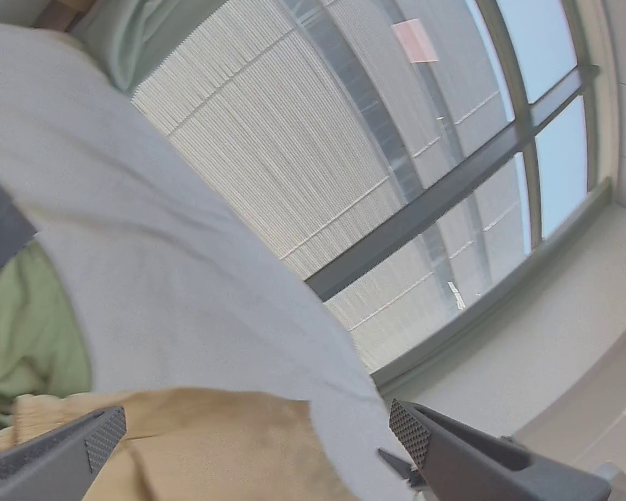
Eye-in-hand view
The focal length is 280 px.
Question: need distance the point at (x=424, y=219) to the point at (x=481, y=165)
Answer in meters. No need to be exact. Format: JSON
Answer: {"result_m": 0.44}

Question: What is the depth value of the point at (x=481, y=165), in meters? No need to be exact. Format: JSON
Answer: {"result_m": 1.42}

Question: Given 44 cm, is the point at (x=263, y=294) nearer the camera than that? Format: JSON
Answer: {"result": false}

